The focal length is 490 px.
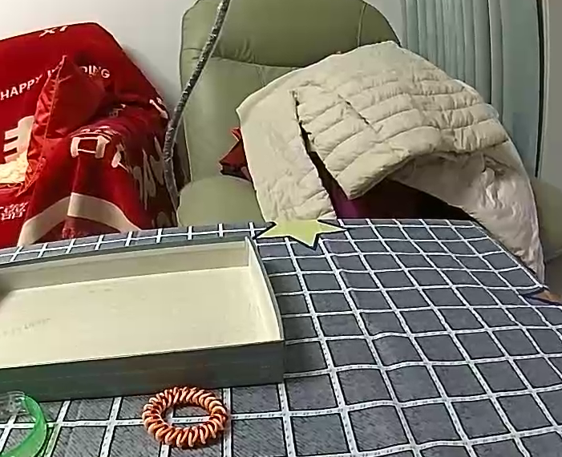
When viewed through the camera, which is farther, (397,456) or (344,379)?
(344,379)

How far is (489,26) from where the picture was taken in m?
1.333

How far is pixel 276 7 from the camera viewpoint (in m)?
1.492

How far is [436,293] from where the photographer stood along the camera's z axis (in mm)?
482

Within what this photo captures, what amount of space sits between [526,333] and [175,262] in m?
0.363

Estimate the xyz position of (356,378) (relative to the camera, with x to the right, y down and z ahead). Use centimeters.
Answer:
(5.7, 10.7, 35.0)

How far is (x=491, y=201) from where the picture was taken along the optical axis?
897mm

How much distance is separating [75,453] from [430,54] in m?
1.833

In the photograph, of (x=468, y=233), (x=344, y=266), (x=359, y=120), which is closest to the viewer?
(x=344, y=266)

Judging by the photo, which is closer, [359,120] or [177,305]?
[177,305]

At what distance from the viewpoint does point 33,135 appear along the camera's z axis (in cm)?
122.9

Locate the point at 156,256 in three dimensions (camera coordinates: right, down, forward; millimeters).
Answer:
(-132, 29, 516)

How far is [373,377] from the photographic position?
35.0 cm

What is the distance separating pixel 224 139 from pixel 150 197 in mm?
282

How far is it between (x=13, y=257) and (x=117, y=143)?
576 millimetres

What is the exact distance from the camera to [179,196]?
41.07 inches

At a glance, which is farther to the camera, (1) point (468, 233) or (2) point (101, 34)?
(2) point (101, 34)

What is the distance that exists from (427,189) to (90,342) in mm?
690

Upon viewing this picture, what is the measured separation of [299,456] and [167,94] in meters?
1.818

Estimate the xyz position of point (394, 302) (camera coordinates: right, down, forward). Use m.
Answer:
(0.110, 0.067, 0.465)

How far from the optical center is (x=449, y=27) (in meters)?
1.552

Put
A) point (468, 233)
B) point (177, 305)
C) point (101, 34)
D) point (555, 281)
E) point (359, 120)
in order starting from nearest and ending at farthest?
point (177, 305), point (468, 233), point (359, 120), point (555, 281), point (101, 34)

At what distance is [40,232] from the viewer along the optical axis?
3.449 feet
